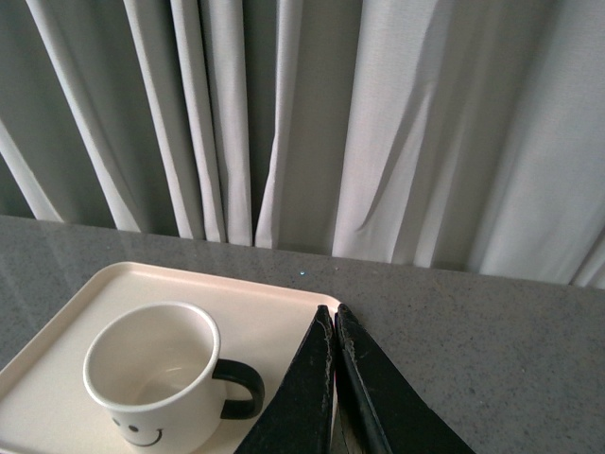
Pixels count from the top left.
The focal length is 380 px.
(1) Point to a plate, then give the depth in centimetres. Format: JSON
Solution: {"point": [274, 317], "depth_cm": 40.7}
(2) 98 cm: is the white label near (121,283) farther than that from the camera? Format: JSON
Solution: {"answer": null}
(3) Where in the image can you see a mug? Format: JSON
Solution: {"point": [156, 374]}
